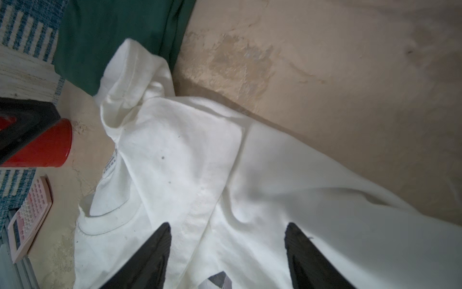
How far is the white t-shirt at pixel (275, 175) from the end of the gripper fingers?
6.6 centimeters

